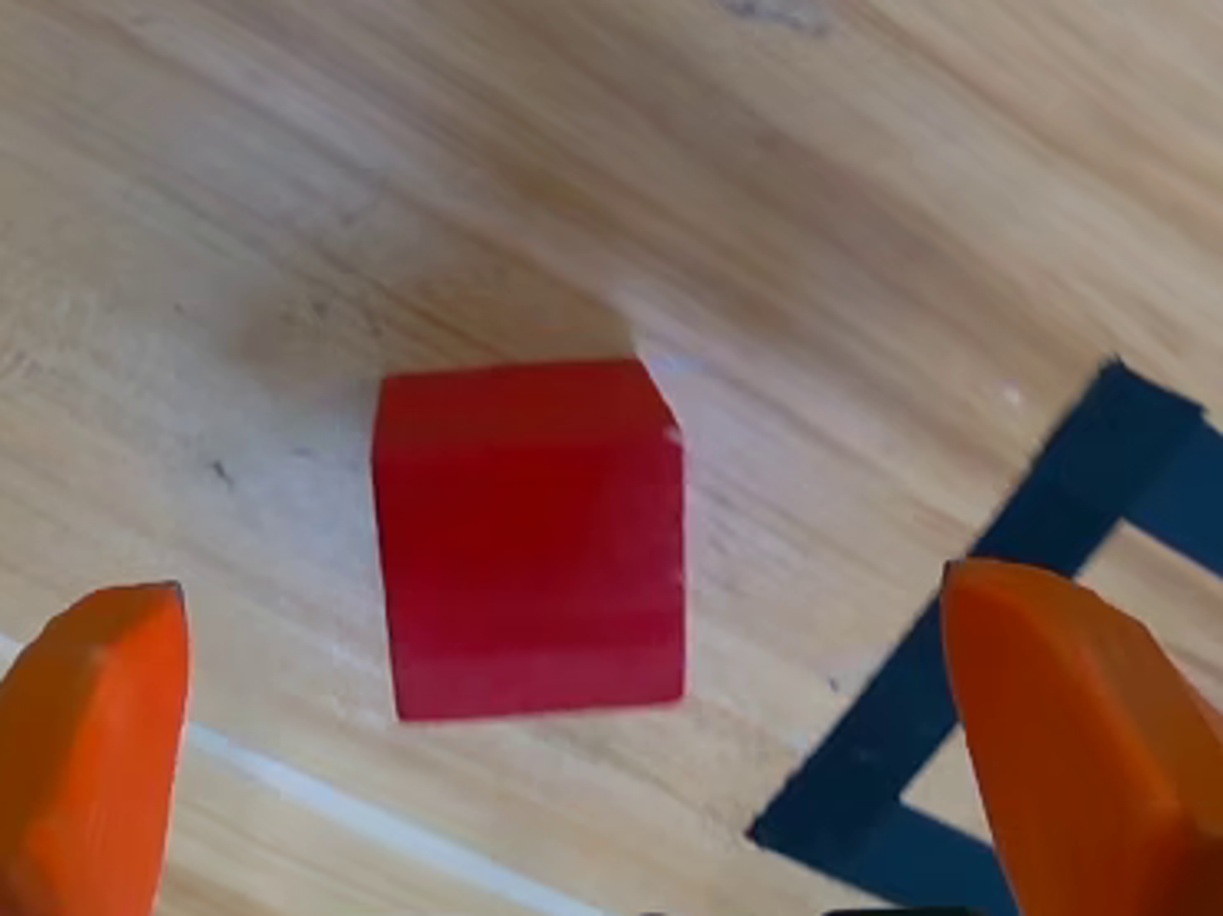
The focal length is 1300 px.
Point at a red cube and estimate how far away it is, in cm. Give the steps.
Position in the image: (529, 542)
Endpoints: (380, 550), (683, 529)
Size in pixels = √((683 - 380)² + (550 - 529)²) = 304 px
Real size ≈ 3.9 cm
Distance = focal length × real size / size in pixels = 1300 × 3.9 / 304 = 16.7 cm
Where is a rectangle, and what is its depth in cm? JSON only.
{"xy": [1221, 509], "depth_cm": 21.5}
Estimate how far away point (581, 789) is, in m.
0.23
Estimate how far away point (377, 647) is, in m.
0.22
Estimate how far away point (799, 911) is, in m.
0.24
